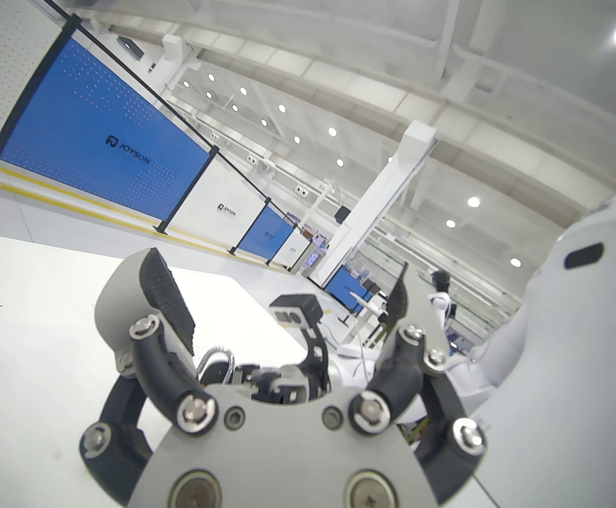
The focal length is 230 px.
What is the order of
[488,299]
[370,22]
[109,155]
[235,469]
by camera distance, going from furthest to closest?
[488,299] → [370,22] → [109,155] → [235,469]

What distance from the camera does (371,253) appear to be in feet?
23.52

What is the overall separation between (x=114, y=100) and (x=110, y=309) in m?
2.36

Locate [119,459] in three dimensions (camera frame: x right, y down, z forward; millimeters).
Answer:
(-58, 68, 70)

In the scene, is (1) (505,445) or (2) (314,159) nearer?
(1) (505,445)

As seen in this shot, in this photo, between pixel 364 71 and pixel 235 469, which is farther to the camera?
pixel 364 71

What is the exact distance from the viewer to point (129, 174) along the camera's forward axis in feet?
6.80

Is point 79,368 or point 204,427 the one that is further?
point 79,368

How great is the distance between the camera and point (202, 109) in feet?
25.05

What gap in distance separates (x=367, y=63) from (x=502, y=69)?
2.67m

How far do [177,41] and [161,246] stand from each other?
7382mm

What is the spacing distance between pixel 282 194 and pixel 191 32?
17.433ft

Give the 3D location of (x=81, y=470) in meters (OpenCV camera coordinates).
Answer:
(-0.196, 0.200, 0.186)

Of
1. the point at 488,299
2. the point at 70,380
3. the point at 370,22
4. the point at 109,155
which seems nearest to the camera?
the point at 70,380

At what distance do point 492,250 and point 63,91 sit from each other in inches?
342.64

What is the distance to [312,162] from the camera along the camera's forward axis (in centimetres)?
755.2

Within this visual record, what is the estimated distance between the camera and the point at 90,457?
0.07 m

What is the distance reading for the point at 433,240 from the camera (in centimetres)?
680.4

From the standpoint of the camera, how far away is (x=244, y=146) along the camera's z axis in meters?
7.37

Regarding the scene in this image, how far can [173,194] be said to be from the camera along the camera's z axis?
8.317ft

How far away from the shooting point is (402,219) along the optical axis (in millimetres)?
7104

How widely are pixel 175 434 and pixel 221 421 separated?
0.047 ft

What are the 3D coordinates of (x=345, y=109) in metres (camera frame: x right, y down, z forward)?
(1.442, -3.899, 5.976)
